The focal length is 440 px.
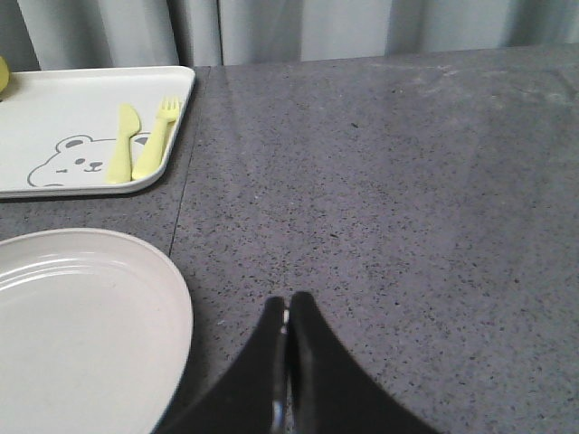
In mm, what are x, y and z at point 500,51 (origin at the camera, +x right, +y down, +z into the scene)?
(300, -217, 630)

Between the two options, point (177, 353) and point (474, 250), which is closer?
point (177, 353)

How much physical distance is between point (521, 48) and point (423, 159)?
0.344 meters

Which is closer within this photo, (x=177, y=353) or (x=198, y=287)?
(x=177, y=353)

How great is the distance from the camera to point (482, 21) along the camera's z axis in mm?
627

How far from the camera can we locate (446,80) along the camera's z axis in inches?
22.18

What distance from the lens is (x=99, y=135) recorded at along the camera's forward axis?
475mm

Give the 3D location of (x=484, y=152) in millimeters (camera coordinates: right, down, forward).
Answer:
(190, -52, 430)

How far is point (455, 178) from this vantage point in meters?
0.397

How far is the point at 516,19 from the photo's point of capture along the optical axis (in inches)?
25.15

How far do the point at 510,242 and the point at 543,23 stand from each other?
0.472m

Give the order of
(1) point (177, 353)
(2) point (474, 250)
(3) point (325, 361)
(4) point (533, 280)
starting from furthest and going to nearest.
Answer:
(2) point (474, 250) → (4) point (533, 280) → (1) point (177, 353) → (3) point (325, 361)

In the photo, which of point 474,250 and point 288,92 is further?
point 288,92

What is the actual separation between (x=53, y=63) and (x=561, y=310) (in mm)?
653

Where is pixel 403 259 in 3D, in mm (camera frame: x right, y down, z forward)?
(84, 38, 321)

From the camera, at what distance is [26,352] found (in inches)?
10.73

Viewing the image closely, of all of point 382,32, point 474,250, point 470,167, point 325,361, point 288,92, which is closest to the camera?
point 325,361

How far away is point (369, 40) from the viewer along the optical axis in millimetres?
626

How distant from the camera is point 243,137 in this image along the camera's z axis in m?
0.469

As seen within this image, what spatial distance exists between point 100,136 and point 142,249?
0.730ft

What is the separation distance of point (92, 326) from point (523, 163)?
0.382 meters

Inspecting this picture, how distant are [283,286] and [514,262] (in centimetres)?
16.3

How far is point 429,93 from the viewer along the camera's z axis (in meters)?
0.535
